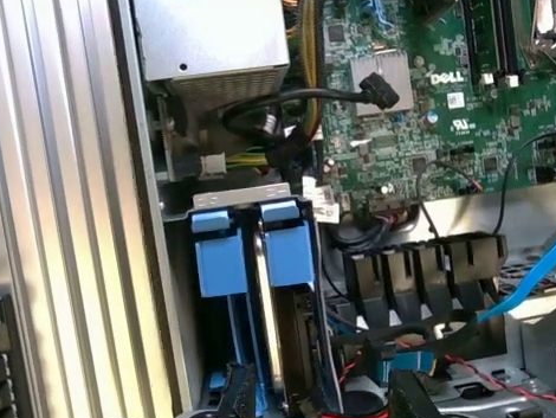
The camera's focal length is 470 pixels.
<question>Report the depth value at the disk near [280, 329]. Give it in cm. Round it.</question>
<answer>Around 23 centimeters</answer>
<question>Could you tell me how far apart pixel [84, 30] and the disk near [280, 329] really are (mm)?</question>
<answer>Around 281 millimeters</answer>
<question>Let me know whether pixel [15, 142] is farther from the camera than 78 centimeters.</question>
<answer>No</answer>
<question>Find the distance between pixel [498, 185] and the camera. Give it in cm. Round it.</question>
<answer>Around 37 centimeters</answer>
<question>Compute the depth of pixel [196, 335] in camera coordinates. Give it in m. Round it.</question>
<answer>Around 0.25 meters</answer>
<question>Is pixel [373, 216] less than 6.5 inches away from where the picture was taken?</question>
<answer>No</answer>
